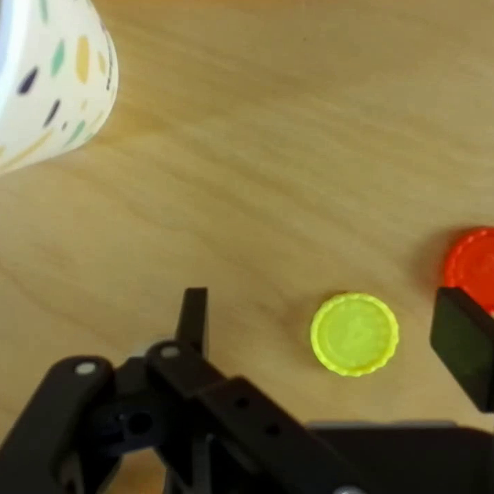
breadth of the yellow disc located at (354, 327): 1.3 in
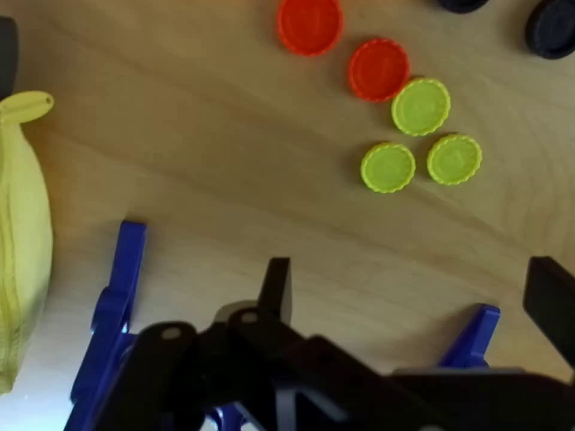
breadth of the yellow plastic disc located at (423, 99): 1.3 in
